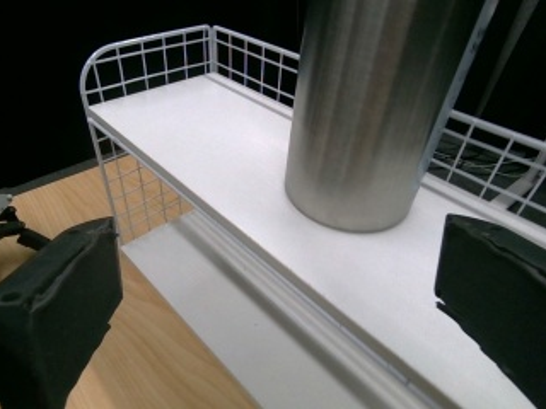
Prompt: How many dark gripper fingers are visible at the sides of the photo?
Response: Two.

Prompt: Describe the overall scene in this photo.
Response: A white shelf unit with wire mesh sides stands on a light wood-grain surface, with a silver metallic cylinder on its upper level. Two dark gripper fingers reach in from the left and right edges. The background is mostly black, with some cables faintly visible on the right.

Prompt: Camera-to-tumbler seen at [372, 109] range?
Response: Around 7.4 in

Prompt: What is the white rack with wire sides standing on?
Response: It is standing on a wooden-looking surface.

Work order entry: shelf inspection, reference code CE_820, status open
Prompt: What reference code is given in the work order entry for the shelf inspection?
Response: The reference code is CE_820.

